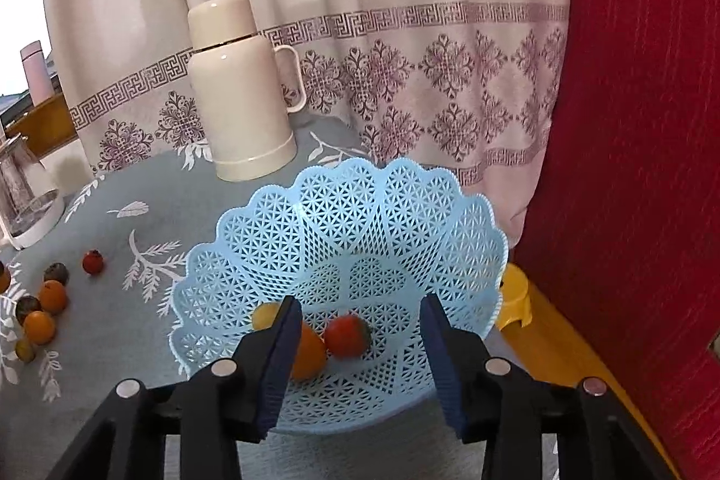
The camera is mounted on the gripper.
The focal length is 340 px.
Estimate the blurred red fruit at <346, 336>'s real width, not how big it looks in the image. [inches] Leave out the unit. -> 1
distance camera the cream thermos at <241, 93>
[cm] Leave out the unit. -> 38
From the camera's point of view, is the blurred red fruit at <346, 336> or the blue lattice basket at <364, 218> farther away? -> blue lattice basket
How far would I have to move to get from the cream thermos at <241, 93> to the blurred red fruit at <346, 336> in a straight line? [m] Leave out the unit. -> 0.33
